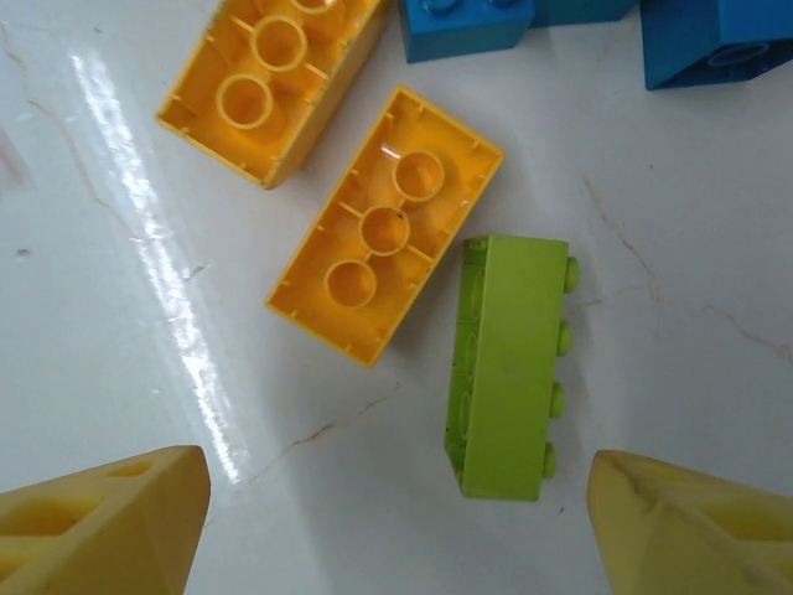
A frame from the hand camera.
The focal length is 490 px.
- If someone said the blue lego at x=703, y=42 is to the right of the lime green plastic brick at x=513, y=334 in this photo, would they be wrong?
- no
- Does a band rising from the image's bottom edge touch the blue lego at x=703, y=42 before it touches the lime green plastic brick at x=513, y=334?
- no
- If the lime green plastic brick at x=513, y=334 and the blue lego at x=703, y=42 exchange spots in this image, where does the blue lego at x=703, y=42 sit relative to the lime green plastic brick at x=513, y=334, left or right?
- left
